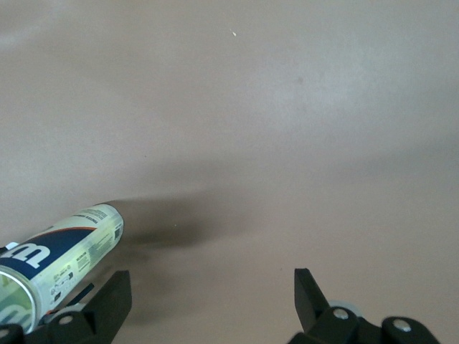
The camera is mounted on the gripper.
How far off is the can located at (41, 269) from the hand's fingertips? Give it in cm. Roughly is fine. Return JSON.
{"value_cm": 19}
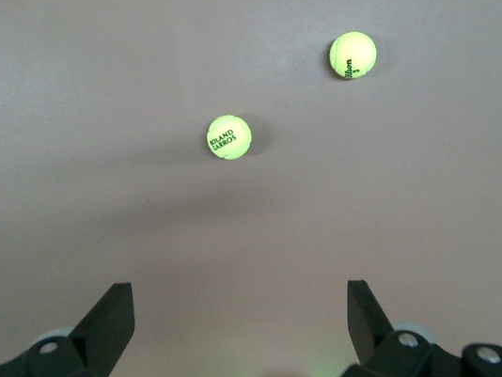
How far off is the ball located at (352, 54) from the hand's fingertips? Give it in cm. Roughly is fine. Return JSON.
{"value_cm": 43}
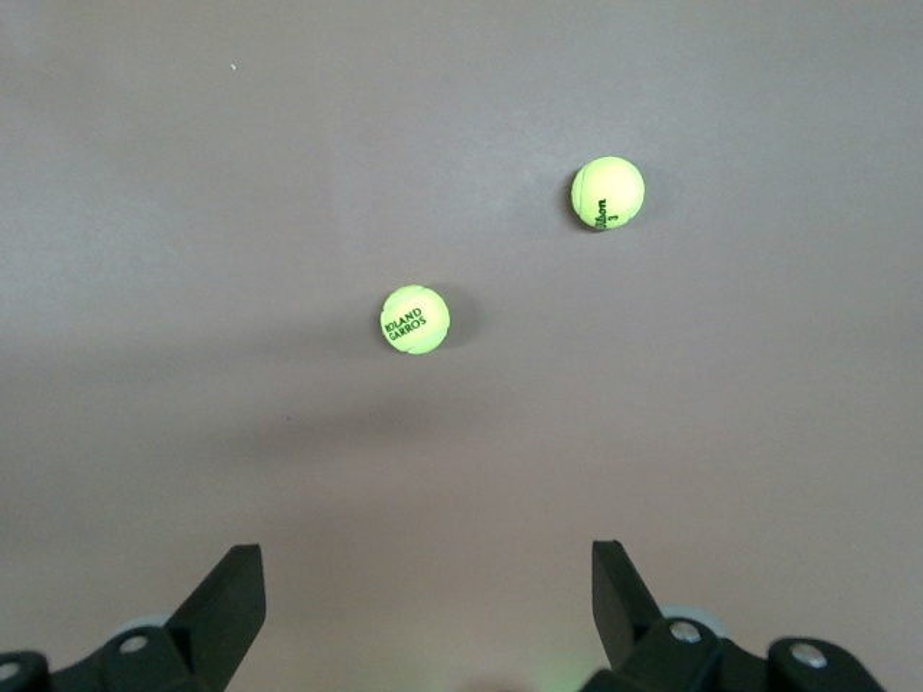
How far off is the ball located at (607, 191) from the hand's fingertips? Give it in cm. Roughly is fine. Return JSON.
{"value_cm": 43}
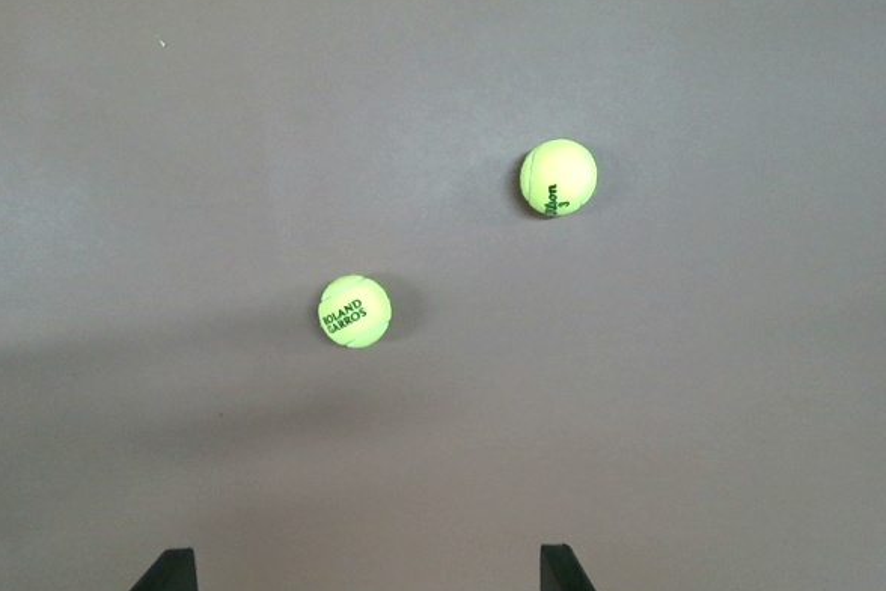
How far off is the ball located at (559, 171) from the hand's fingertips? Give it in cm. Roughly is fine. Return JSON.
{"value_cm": 43}
